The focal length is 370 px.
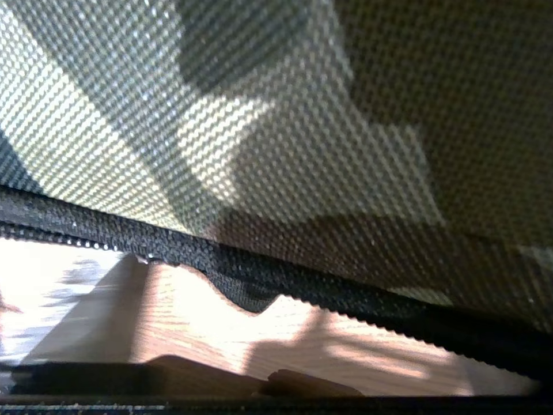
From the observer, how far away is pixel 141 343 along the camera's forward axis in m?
0.349

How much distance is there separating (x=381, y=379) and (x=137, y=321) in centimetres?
21.7

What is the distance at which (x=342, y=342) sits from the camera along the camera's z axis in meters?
0.288

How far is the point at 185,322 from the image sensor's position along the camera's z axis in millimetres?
322

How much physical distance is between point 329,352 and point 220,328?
0.304 feet

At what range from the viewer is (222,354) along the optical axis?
12.87 inches

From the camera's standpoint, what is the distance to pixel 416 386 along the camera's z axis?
0.288 m

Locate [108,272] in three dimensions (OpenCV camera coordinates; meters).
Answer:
(-0.149, 0.058, 0.321)

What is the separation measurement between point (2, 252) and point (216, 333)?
224 mm

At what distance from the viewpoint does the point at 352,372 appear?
29.8 centimetres

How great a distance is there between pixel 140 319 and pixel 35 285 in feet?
0.385

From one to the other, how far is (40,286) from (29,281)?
1.3 cm

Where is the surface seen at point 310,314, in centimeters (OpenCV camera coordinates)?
(2.5, 8.2, 28.5)

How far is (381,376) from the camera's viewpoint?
0.293m

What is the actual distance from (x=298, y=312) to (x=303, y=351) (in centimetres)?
4.0

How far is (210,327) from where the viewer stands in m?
0.317

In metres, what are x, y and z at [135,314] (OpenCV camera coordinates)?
(-0.129, 0.098, 0.334)

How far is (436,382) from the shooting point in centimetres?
28.2
